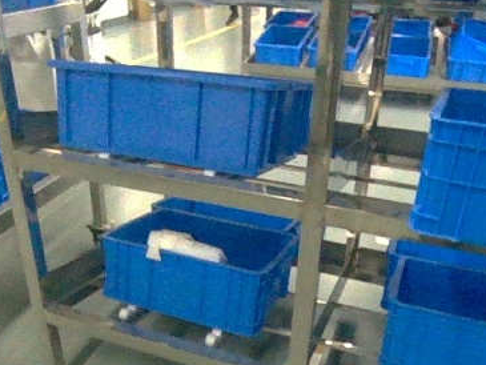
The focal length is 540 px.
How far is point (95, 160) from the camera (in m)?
1.06
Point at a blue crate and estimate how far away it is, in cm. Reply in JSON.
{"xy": [239, 125], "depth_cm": 96.8}
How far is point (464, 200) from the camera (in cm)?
71.8
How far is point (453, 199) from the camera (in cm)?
72.3
